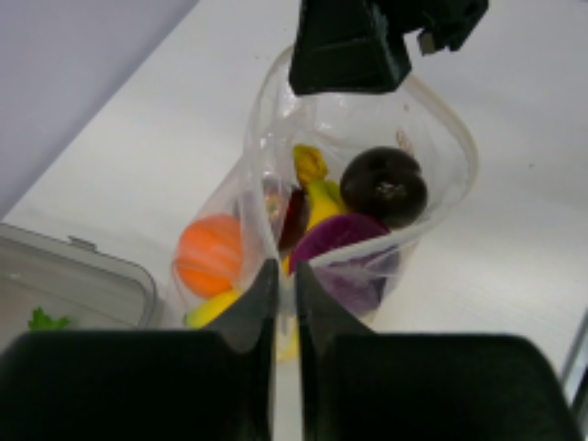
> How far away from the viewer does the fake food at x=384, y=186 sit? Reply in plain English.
Close to 24.9 centimeters.
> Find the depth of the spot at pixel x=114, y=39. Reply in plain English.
I'd estimate 57.8 centimeters.
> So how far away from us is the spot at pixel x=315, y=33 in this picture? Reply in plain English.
Looks like 17.3 centimeters.
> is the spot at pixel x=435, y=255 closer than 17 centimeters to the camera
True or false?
false
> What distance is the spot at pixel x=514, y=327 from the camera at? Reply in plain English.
It's 31.8 centimeters away.
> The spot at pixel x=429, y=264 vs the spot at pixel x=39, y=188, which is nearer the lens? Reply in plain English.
The spot at pixel x=429, y=264, it seems.
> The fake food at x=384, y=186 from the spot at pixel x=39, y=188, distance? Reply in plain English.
It comes to 55.1 centimeters.
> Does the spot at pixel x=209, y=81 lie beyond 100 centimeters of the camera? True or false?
false
